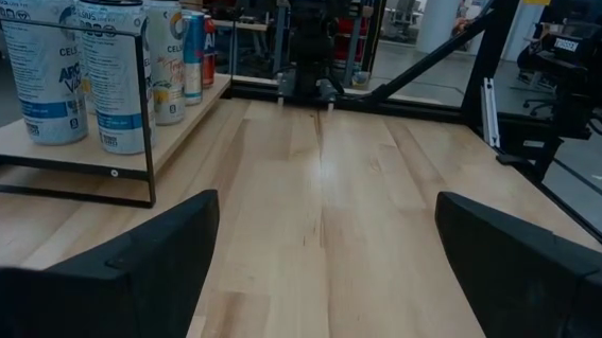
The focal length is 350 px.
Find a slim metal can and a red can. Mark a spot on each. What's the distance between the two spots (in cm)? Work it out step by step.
Slim metal can: pixel (192, 16), depth: about 48.3 cm
Red can: pixel (211, 53), depth: about 61.2 cm
Gap in the image plane: about 1.8 cm
Depth gap = 61.2 - 48.3 = 12.9 cm
Total distance = sqrt(gap in the image plane^2 + depth gap^2) = sqrt(1.8^2 + 12.9^2) = 13.0 cm
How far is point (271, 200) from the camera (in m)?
0.41
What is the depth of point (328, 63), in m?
0.72
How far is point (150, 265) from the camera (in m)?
0.06
